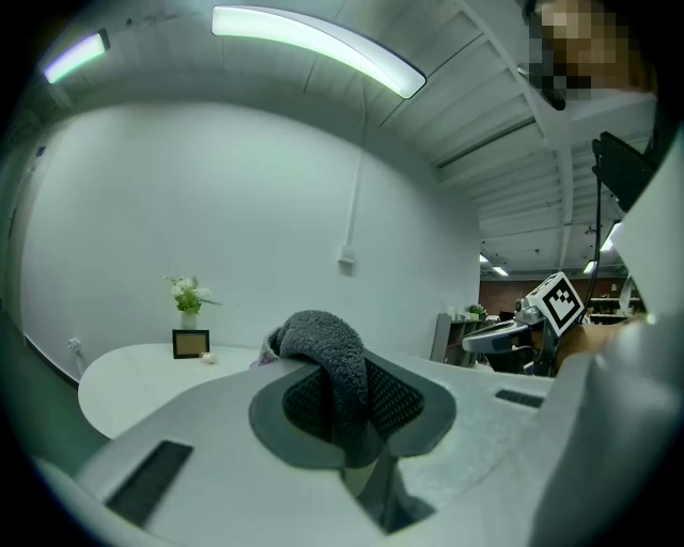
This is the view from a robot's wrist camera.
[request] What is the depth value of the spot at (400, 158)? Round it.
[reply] Around 1.2 m
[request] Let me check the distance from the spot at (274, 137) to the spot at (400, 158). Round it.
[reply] Around 1.0 m
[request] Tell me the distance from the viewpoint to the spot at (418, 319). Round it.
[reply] Around 1.2 m
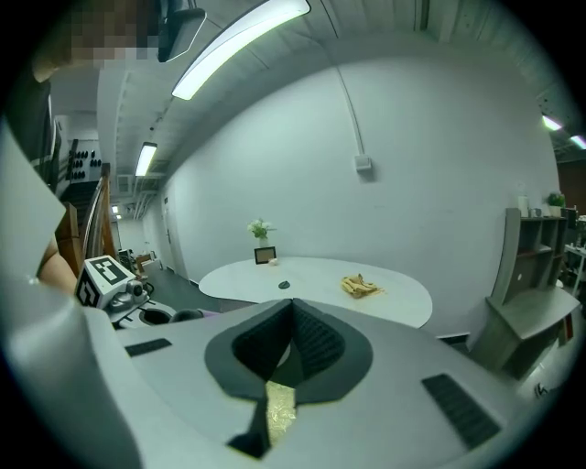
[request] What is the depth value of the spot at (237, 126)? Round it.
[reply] Around 1.1 m
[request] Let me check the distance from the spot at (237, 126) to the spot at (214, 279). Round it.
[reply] Around 1.3 m
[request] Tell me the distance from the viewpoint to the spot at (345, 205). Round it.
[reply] Around 0.8 m
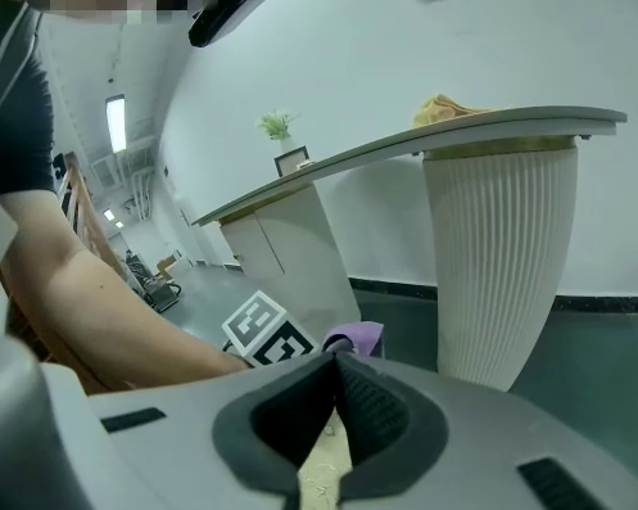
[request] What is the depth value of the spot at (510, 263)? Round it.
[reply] Around 0.2 m
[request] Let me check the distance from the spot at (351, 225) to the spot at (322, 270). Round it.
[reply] Around 0.4 m
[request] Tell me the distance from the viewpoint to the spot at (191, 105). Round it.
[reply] Around 1.3 m
